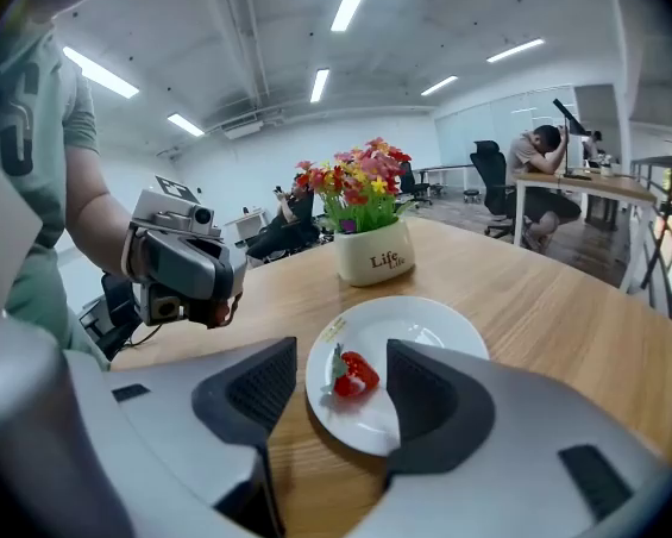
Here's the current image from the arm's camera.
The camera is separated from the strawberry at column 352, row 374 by 0.13 meters.
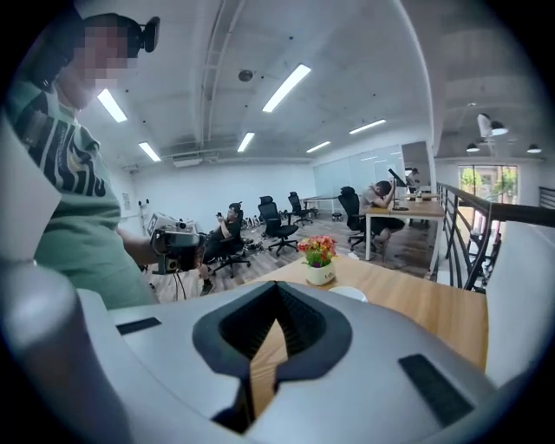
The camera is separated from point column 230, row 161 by 4.74 meters.
